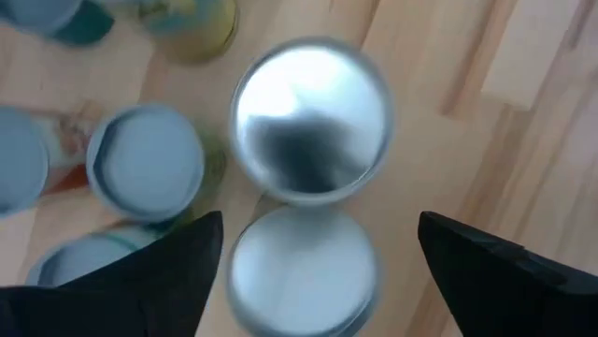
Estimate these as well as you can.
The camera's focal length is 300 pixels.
moving the gripper right: does that increase its distance from the smaller blue-grey topped can at (146,158)? Format: JSON Answer: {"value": true}
Moving the wider silvery-topped can at (312,121) horizontally to reach the smaller blue-grey topped can at (146,158): right or left? Format: JSON Answer: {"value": "left"}
What's the vertical direction in the image for the gripper to approach the wider silvery-topped can at (312,121)? Format: JSON Answer: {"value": "up"}
